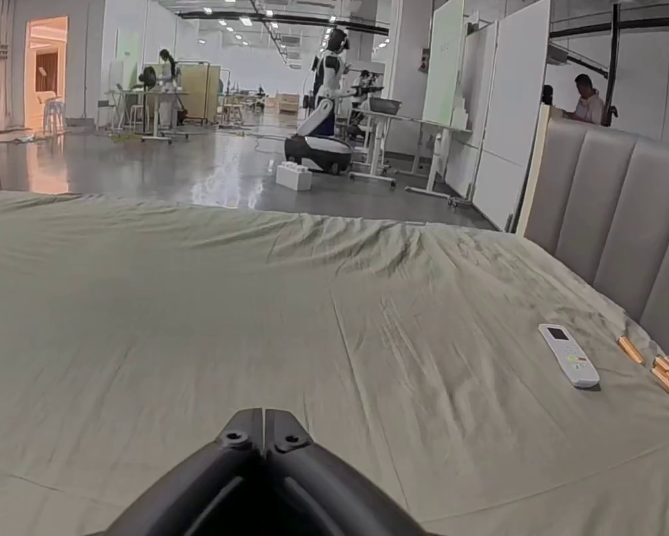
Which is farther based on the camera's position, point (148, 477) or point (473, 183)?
point (473, 183)

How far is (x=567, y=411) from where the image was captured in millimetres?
399

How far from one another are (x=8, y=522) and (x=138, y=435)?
0.14 meters

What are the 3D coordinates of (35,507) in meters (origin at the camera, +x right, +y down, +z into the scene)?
(-0.210, 0.185, 0.183)

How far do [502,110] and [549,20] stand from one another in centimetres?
91.7

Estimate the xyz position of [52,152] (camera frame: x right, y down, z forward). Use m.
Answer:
(-3.578, -1.485, 3.786)

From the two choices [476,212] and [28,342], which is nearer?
[28,342]

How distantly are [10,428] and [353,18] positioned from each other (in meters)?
7.83

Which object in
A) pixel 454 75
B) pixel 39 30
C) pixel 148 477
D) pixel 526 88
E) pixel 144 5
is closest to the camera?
pixel 148 477

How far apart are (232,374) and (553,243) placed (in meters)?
0.87

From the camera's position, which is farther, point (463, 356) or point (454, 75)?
point (454, 75)

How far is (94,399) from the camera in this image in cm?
29.8

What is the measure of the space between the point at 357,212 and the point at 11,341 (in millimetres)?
2585

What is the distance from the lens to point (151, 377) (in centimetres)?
34.7

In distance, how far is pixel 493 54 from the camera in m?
2.94

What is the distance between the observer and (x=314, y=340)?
1.525ft

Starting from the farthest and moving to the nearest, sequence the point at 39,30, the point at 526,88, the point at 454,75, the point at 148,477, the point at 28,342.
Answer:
the point at 39,30 > the point at 454,75 > the point at 526,88 > the point at 28,342 > the point at 148,477

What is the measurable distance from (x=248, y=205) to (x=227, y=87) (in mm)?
4833

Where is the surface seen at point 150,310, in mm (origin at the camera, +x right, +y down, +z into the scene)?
(-239, 58, 455)

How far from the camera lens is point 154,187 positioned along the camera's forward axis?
9.181ft

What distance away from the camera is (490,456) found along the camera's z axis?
331 millimetres

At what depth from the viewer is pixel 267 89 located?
250.73 inches

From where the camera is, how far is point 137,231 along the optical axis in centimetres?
67.7
